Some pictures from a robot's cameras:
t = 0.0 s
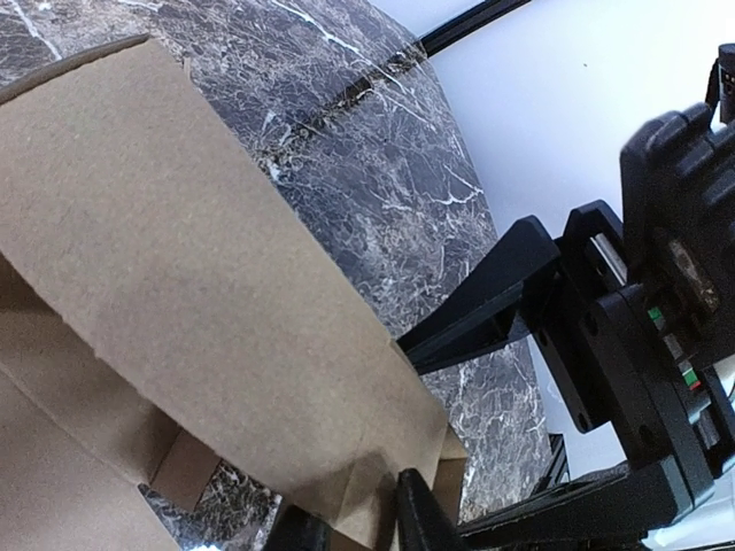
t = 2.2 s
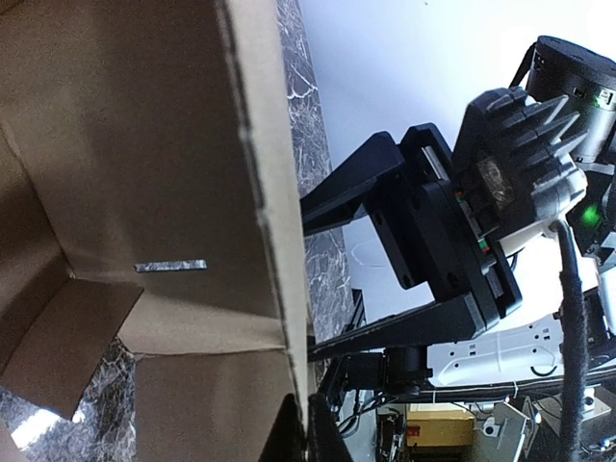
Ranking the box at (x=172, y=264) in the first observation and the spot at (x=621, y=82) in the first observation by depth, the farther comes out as the spot at (x=621, y=82) in the first observation.
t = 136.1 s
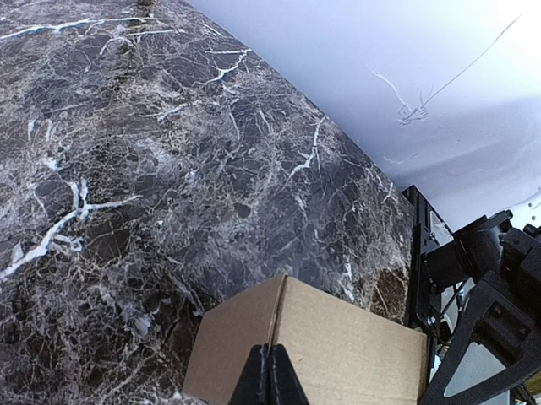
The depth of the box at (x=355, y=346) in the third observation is twelve centimetres.
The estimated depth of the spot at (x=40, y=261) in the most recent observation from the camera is fifteen centimetres.
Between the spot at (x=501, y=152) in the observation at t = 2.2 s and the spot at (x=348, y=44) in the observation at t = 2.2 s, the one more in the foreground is the spot at (x=501, y=152) in the observation at t = 2.2 s.
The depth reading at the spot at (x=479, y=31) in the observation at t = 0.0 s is fifty-nine centimetres.
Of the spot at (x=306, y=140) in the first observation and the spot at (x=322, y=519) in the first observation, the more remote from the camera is the spot at (x=306, y=140) in the first observation.
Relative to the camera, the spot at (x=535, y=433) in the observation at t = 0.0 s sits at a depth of forty-six centimetres.
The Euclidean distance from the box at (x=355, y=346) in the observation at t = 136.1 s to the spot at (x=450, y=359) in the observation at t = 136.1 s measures six centimetres.
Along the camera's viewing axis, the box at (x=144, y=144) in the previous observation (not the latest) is ten centimetres out.
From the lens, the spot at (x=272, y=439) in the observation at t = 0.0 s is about seven centimetres away.
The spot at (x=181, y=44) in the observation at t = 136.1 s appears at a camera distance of thirty-five centimetres.
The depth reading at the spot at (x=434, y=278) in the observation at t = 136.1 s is thirty-six centimetres.
